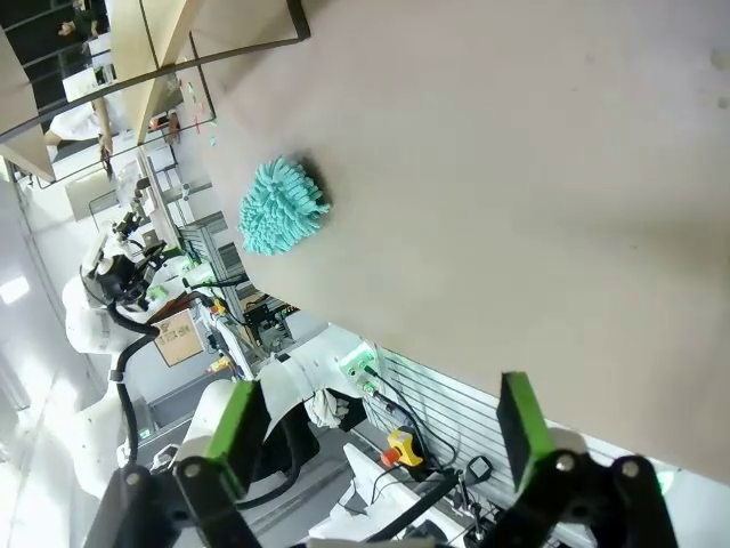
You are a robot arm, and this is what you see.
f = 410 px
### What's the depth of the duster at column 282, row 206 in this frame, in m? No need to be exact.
It's 0.49 metres away.

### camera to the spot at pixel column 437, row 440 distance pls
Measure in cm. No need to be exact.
Estimated at 88 centimetres.

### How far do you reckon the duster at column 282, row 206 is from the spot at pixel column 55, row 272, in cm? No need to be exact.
I'd say 611 centimetres.

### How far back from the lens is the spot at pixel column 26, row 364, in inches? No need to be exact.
114 inches.

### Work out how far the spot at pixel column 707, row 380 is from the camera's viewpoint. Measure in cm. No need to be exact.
Estimated at 20 centimetres.

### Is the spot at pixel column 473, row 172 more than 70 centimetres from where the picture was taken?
No

